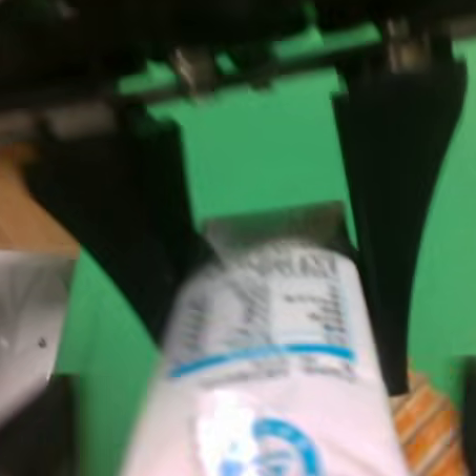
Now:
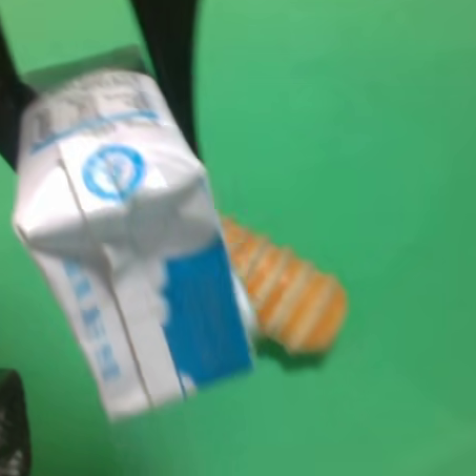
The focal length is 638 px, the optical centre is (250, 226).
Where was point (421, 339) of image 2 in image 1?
out of view
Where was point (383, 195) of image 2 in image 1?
out of view
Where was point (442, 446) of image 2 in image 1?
out of view
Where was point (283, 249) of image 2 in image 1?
out of view
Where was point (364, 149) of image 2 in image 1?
out of view
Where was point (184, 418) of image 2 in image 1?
out of view
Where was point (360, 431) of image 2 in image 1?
out of view
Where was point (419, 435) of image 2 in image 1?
out of view
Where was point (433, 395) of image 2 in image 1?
out of view
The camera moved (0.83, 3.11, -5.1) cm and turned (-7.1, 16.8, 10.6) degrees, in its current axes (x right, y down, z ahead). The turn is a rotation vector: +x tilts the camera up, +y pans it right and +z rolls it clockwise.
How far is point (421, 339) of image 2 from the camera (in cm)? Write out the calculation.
Same point in image 1: out of view, so can't triangulate
Depth by eye ~ 47.0 cm
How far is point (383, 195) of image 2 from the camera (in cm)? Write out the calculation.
Same point in image 1: out of view, so can't triangulate
Depth by eye ~ 49.6 cm
